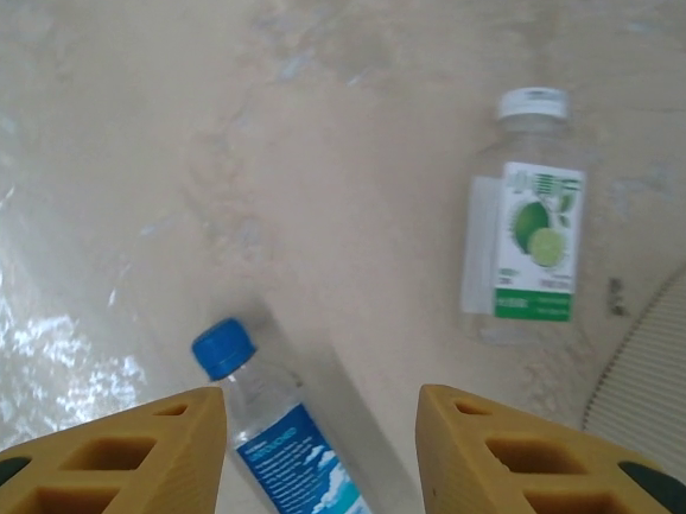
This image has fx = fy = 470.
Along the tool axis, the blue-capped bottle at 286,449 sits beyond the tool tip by 4 in.
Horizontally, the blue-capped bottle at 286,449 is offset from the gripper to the left.
